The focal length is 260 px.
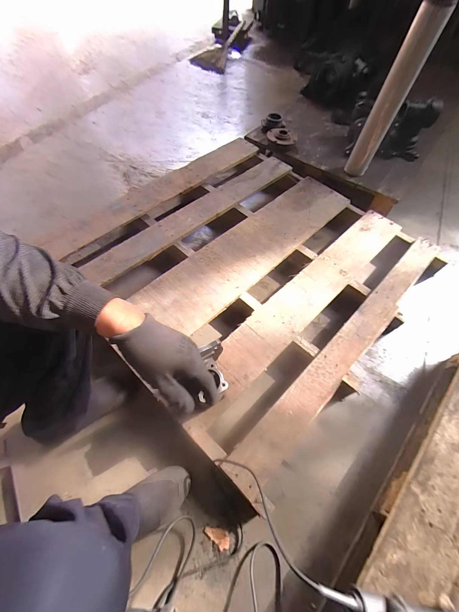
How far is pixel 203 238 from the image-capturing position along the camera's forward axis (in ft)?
3.84

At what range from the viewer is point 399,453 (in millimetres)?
700

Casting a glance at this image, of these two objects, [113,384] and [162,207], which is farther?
[162,207]

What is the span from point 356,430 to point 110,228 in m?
1.08

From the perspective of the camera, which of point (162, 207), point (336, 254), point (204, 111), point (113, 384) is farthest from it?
point (204, 111)

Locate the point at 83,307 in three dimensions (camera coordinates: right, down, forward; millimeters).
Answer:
(-175, 3, 303)

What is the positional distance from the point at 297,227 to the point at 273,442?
0.78 metres

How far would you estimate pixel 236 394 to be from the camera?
26.66 inches

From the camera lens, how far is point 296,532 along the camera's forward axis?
2.039 feet

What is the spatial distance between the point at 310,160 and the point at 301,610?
64.67 inches

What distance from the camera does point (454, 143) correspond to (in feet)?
4.80

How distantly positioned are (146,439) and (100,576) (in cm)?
50.4

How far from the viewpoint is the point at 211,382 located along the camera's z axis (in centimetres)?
34.8

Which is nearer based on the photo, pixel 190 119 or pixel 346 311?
pixel 346 311

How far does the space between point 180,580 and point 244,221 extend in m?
1.08

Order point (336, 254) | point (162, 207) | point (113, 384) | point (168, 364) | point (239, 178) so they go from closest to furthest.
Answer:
point (168, 364)
point (113, 384)
point (336, 254)
point (162, 207)
point (239, 178)

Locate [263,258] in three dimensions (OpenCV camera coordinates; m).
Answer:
(0.125, -0.173, 0.952)

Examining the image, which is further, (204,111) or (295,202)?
(204,111)

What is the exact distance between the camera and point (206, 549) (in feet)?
1.89

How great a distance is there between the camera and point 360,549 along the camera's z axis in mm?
579

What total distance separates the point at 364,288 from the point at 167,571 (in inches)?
37.68

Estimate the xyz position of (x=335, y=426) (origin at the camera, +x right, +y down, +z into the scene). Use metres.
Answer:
(0.296, 0.337, 0.717)

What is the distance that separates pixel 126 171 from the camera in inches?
60.09
